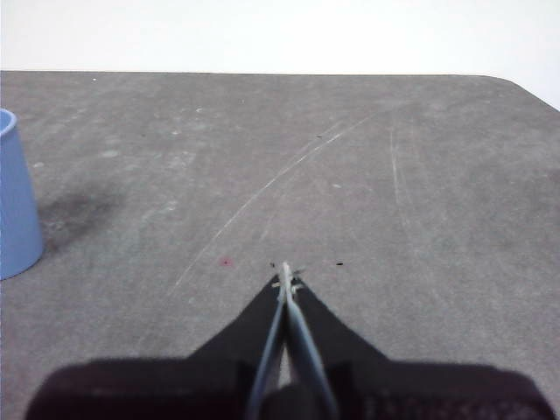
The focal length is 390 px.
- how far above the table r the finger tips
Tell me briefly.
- The tool tip's height over the table is 111 millimetres.
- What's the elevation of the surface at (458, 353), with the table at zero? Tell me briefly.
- Relative to the table, the height of the surface at (458, 353) is 0 millimetres.
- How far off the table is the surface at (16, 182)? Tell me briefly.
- Relative to the table, the height of the surface at (16, 182) is 74 millimetres.
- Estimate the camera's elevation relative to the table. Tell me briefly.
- The camera is 209 millimetres above the table.
